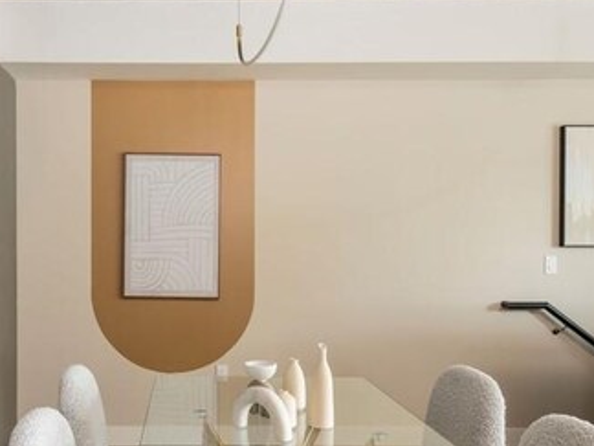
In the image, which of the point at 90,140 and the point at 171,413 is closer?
the point at 171,413

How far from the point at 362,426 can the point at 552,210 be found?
2.75 meters

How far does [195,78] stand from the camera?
4088 millimetres

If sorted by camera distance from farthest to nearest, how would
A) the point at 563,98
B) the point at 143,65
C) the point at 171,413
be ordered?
1. the point at 563,98
2. the point at 143,65
3. the point at 171,413

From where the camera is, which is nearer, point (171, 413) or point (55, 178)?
point (171, 413)

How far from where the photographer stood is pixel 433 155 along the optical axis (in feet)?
14.3

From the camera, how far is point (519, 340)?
4.40 metres

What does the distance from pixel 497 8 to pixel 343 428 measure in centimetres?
275

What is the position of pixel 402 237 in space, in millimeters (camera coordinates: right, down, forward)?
(623, 94, 4344)

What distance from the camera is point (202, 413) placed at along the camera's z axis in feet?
7.30

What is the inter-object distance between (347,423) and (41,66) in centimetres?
268

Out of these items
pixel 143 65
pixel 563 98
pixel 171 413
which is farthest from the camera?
pixel 563 98

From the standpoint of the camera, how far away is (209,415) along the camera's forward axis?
2197mm

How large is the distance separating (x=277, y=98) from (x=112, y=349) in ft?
5.98

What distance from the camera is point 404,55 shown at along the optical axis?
12.9 ft

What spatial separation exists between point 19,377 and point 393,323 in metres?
2.30

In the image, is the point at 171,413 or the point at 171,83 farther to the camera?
the point at 171,83

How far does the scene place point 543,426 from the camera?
1702mm

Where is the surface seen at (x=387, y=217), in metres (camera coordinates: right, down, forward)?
(0.53, -0.03, 4.33)

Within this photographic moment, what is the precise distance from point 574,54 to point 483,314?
1.55 m

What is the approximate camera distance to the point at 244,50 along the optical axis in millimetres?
3779

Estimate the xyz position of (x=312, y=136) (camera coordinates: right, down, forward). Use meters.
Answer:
(0.08, -0.52, 4.27)

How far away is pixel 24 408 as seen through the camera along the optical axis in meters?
3.93
